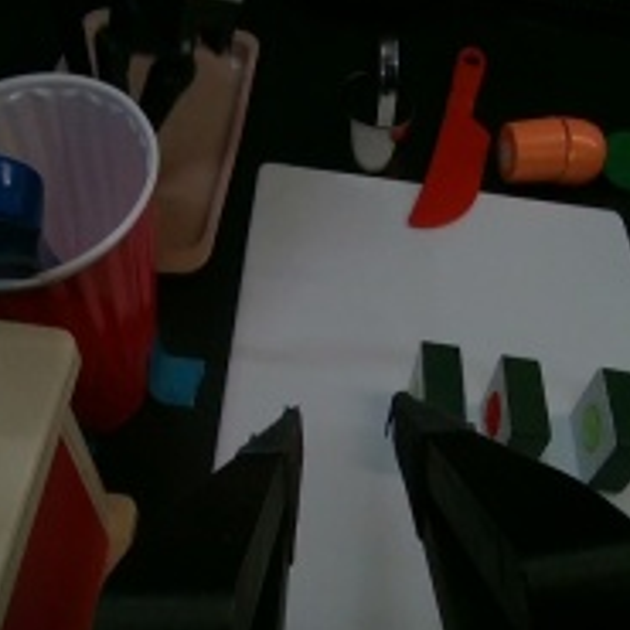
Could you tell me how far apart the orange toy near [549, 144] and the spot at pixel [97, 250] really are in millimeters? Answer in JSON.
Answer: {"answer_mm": 311}
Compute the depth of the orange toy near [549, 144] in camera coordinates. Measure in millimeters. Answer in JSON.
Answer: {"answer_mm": 368}
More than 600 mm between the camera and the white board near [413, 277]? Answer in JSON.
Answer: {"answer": false}
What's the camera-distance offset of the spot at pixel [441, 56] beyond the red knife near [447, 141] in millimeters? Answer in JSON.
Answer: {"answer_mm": 73}
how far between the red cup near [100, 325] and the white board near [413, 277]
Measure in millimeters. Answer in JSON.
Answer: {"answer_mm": 193}
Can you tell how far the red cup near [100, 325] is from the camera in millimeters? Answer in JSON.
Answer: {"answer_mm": 216}
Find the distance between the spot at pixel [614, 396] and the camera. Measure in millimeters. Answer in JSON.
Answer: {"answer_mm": 254}
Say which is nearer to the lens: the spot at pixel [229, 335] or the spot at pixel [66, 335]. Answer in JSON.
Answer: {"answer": "spot at pixel [66, 335]"}
